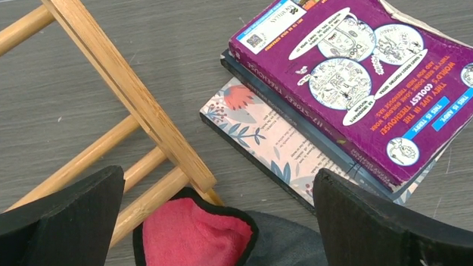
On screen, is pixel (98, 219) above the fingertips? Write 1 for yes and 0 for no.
0
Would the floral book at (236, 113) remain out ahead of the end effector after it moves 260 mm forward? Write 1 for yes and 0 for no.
0
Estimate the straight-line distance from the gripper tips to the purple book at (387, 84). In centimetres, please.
19.5
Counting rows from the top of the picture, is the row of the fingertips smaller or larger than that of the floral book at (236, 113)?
larger
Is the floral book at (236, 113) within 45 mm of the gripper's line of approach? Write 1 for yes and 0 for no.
0
